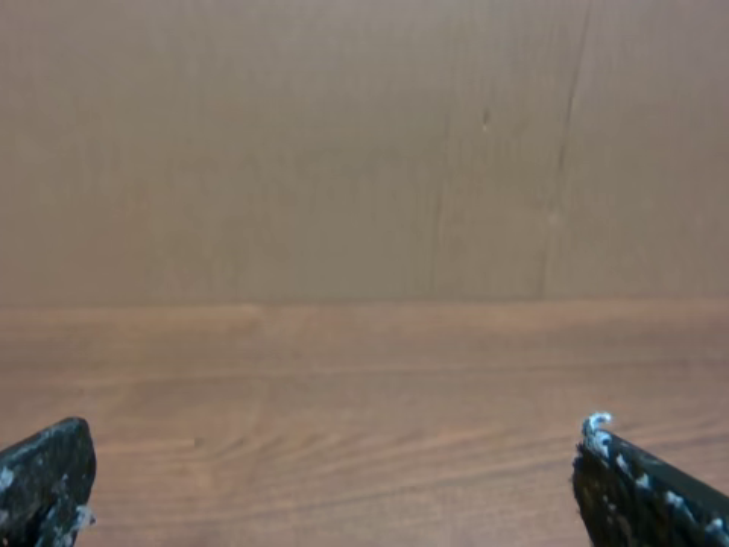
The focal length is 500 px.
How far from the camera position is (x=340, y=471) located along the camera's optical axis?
0.367m

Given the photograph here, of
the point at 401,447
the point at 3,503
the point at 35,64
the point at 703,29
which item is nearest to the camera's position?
the point at 3,503

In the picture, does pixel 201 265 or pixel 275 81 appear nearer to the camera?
pixel 275 81

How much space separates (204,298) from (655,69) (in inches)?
23.82

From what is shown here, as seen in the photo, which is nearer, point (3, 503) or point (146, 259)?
point (3, 503)

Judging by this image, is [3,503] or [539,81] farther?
[539,81]

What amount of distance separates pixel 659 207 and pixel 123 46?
66.7 centimetres

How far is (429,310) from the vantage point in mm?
626

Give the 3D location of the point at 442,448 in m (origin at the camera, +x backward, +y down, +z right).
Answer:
(-0.394, 0.139, 0.062)

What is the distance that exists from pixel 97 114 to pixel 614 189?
62.1 centimetres

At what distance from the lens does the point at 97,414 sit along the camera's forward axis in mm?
419

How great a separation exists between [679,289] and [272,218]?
55.5cm

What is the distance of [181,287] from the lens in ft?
2.025

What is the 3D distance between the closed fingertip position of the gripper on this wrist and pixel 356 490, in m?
0.284

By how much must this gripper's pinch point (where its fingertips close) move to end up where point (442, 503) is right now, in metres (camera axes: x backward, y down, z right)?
(-0.249, 0.126, 0.059)

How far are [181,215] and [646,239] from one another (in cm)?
59.2

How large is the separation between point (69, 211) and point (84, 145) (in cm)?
8.4

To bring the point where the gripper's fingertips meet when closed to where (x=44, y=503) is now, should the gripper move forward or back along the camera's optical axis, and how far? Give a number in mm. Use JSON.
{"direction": "back", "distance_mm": 17}

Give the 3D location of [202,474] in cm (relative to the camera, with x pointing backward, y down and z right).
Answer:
(-35.8, 14.9, -12.0)

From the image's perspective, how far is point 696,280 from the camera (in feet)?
2.246

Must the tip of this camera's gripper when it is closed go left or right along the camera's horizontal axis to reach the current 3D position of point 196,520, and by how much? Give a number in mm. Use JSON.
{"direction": "left", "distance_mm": 106}

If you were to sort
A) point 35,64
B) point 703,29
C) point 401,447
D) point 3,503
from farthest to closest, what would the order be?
point 703,29
point 35,64
point 401,447
point 3,503

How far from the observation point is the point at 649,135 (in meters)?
0.607

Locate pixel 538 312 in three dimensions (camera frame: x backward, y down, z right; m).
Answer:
(-0.629, 0.049, 0.217)

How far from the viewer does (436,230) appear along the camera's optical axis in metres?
0.623

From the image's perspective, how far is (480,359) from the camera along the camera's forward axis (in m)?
0.521

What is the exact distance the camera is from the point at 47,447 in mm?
78
